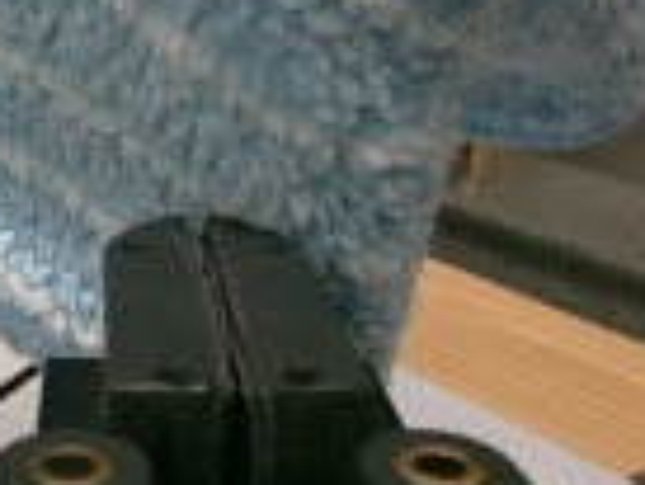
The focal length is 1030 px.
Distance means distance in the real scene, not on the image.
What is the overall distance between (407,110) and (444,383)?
0.339 metres

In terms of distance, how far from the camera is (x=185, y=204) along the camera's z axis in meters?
0.121

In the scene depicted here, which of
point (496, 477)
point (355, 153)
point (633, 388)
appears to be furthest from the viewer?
point (633, 388)

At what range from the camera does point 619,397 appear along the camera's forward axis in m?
0.456

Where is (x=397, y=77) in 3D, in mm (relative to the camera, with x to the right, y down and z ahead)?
(8, -19, 121)

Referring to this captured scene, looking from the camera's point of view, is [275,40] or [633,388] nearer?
[275,40]

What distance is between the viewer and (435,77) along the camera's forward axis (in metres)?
0.122

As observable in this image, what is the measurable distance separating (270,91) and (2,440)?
12.28 inches

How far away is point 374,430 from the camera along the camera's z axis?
80mm

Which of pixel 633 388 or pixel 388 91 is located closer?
pixel 388 91

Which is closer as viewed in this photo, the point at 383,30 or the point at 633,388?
the point at 383,30

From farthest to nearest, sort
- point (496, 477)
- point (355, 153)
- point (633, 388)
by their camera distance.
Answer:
point (633, 388), point (355, 153), point (496, 477)

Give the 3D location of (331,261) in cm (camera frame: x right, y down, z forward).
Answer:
(0.1, 0.2, 11.3)

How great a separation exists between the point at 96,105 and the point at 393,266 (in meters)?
0.040

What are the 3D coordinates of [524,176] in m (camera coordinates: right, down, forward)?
(0.303, -0.104, 1.692)

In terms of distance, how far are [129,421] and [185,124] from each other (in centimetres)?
4.7

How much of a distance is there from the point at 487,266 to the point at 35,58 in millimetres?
1404

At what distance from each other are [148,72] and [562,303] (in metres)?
1.372

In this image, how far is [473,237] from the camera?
155.4cm

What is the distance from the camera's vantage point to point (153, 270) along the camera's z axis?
96 millimetres

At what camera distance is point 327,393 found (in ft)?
0.256

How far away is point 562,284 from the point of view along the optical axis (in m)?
1.474

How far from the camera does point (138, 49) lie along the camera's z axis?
115 millimetres
